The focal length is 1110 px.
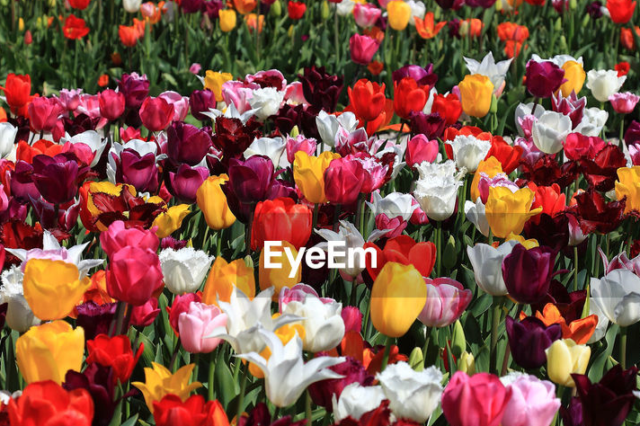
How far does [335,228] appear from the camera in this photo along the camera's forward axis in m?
3.13

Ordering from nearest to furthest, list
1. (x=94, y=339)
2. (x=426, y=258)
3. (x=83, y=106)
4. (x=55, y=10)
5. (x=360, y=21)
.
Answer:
(x=94, y=339) → (x=426, y=258) → (x=83, y=106) → (x=360, y=21) → (x=55, y=10)

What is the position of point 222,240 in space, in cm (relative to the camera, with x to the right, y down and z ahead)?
(-29, 8, 340)

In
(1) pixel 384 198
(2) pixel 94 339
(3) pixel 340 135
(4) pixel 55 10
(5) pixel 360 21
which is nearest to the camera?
(2) pixel 94 339

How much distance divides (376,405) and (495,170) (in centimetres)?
154

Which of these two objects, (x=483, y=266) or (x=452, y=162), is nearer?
(x=483, y=266)

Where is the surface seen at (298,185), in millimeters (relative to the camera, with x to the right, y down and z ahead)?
(-59, -77, 3153)

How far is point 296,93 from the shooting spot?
4401mm

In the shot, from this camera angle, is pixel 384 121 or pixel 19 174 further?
pixel 384 121

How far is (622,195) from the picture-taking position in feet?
10.4

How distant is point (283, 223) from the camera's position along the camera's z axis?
8.58 feet

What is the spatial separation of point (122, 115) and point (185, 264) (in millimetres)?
2002

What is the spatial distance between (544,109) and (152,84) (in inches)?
95.4

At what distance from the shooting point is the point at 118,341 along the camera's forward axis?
2026 mm

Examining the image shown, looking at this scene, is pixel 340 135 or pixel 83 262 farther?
pixel 340 135

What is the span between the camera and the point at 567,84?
442cm

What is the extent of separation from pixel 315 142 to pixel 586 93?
207cm

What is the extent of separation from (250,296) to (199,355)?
0.73 ft

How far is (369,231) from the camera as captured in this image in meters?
3.26

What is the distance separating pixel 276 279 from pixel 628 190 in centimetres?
120

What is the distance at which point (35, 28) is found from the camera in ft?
22.3

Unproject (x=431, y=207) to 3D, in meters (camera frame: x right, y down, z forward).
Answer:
(0.31, -0.02, 3.08)

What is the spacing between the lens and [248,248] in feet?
10.6
